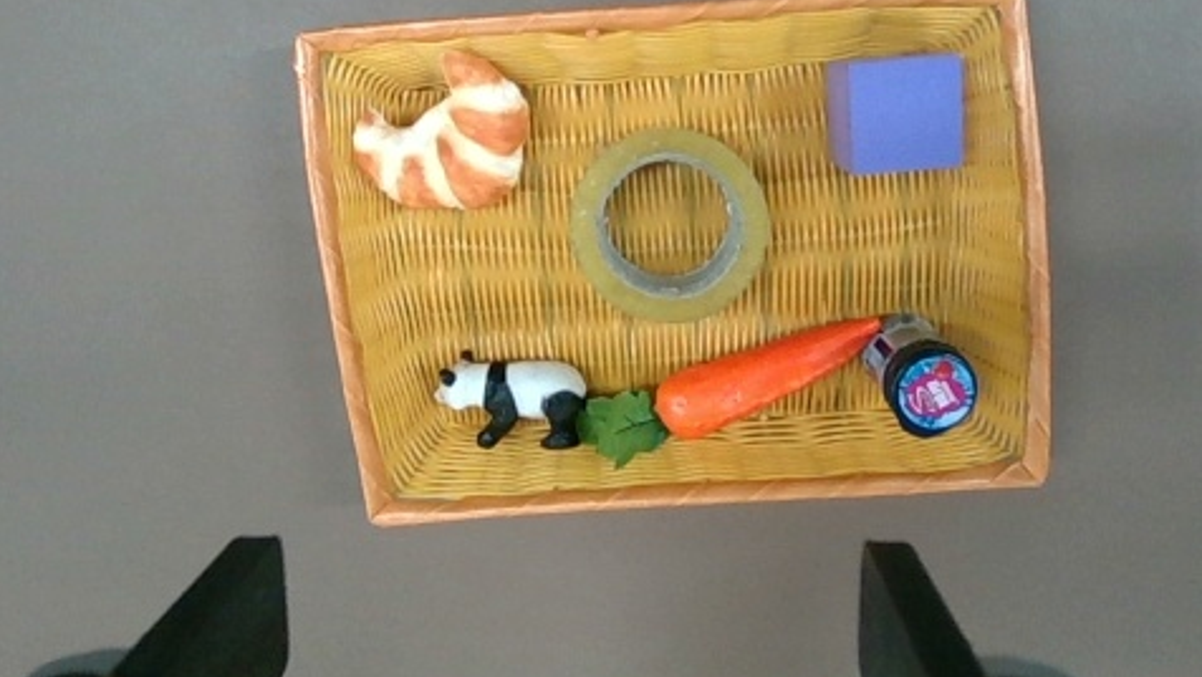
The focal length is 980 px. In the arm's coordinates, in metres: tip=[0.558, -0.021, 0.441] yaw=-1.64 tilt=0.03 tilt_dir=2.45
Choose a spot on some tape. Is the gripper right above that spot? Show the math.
Tape: pixel (662, 296)
Where the gripper would land: (630, 250)
Gap right in the image ≈ 0.019 m
Gap up in the image ≈ -0.022 m
Image right, in the arm's axes = (cos(yaw), sin(yaw)) = (cos(-1.64), sin(-1.64)) = (-0.069, -0.998)
Image up, in the arm's axes = (-sin(yaw), cos(yaw)) = (0.998, -0.069)
Move = gap right × image right + gap up × image up = 0.019 × (-0.069, -0.998) + (-0.022) × (0.998, -0.069) = (-0.023, -0.017) m
Goal = tip + move = (0.558, -0.021) + (-0.023, -0.017) = (0.535, -0.038) m
Length of the move = √((-0.023)² + (-0.017)²) = 0.029 m
Lined up (within 0.02 m)? 0.029 ≥ 0.02, so no
